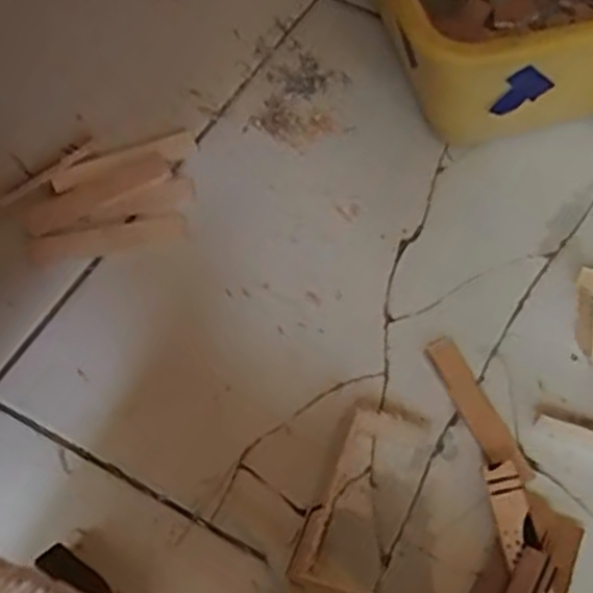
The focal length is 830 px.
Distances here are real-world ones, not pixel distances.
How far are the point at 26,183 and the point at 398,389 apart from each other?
0.28 metres

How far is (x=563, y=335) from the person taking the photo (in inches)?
19.63

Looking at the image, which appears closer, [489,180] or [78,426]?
[78,426]

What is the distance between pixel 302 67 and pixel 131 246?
193 millimetres

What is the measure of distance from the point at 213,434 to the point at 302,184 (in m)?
0.19

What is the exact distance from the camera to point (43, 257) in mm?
539

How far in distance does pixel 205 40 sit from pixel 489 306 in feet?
0.99

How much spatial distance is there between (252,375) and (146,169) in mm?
167

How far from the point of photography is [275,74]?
61.7 cm

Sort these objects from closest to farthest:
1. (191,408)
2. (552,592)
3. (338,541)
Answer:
(552,592) < (338,541) < (191,408)

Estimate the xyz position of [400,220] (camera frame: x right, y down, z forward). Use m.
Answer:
(0.069, -0.050, 0.546)

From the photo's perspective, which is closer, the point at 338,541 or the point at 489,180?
the point at 338,541

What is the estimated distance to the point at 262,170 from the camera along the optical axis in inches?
22.50

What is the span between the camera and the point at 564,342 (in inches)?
19.56

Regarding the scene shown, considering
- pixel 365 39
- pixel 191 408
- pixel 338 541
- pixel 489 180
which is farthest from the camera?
pixel 365 39

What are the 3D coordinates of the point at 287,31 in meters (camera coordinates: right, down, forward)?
(-0.006, -0.202, 0.642)

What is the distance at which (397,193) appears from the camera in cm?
55.7

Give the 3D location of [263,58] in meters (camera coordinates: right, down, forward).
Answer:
(-0.024, -0.177, 0.629)

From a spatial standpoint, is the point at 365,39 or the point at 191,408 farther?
the point at 365,39

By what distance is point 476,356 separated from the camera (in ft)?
1.64

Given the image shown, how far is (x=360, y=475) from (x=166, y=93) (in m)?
0.32

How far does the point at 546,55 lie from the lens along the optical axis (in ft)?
1.54

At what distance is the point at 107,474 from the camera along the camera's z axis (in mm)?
469
